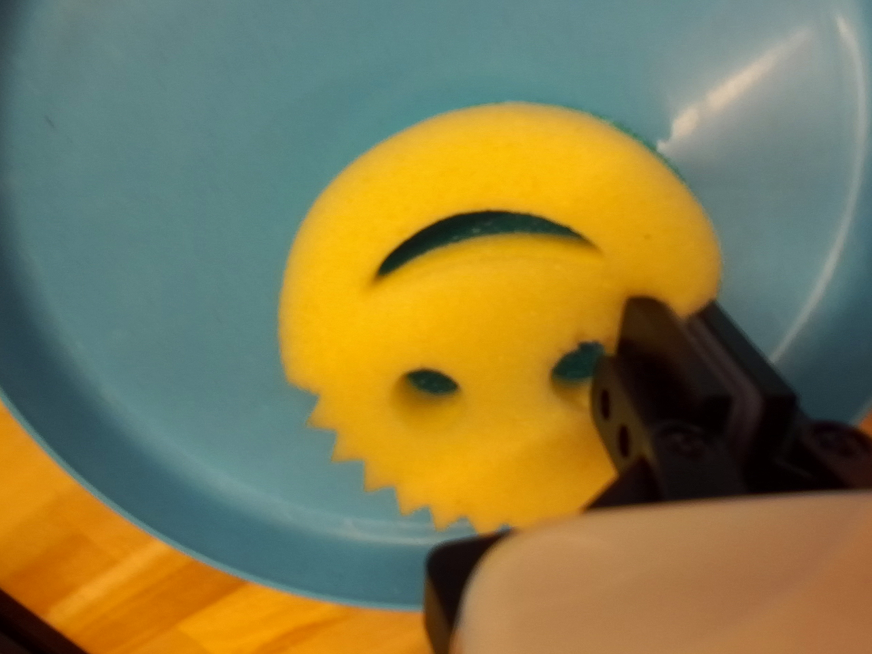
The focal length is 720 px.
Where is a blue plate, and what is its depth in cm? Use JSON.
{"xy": [131, 131], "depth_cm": 18.3}
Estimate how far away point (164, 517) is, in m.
0.222
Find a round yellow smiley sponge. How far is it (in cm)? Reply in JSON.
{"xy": [425, 342], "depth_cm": 16.0}
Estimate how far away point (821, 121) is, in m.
0.174
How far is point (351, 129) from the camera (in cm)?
18.1
